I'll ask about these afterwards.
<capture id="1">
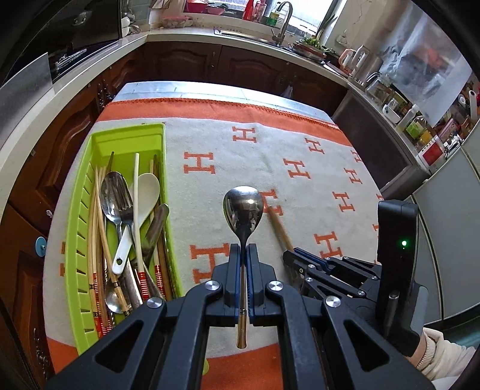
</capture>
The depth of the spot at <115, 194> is 7.0 inches.
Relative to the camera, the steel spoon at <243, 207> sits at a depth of 5.3 inches.
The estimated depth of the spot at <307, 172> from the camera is 12.7 inches.
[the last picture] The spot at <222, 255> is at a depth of 8.0 inches.
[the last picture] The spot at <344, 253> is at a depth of 9.8 inches.
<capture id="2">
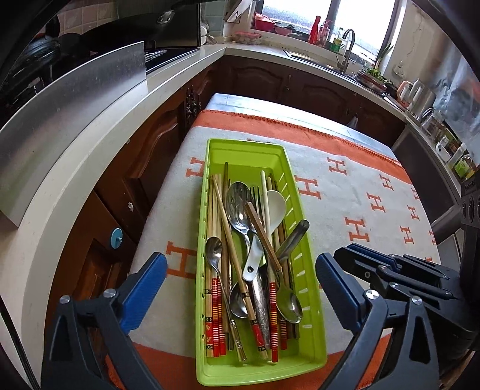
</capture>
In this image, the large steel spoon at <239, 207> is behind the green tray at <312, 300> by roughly 2.8 inches.
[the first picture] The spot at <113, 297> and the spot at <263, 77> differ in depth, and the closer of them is the spot at <113, 297>.
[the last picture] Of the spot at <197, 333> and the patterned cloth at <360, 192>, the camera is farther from the patterned cloth at <360, 192>.
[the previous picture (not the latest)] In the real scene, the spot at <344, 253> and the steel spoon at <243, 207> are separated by 8.4 inches, point to point.
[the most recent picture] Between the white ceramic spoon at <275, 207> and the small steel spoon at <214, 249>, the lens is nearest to the small steel spoon.
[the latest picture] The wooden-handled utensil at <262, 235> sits 7.7 inches from the camera.
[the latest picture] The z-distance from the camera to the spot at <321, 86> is 27.4 inches.
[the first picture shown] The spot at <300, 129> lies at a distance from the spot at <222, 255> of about 13.9 inches.
